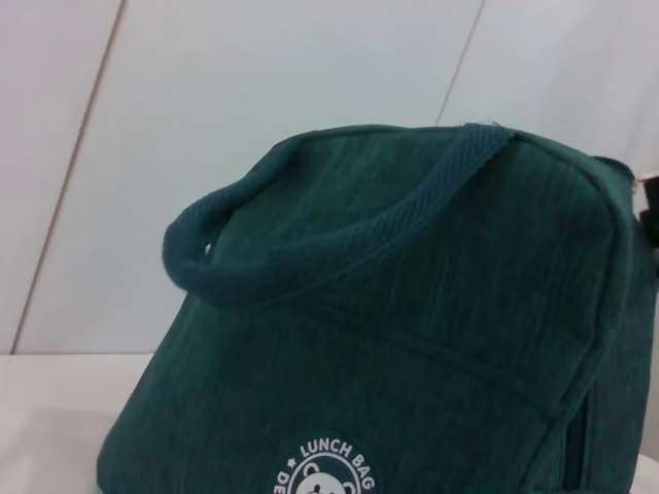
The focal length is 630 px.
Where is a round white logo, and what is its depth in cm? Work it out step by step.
Position in the image: (327, 465)
Edges: (284, 464), (372, 464)
Span in pixels = 372 - 284 = 88 px
True span ≈ 3.6 cm
Depth = focal length * true span / span in pixels = 630 * 3.6 / 88 = 25.8 cm
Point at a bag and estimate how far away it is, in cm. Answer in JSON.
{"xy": [417, 311], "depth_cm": 25.0}
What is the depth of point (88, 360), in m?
0.443
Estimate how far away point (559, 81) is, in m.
0.825
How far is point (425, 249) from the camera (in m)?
0.252
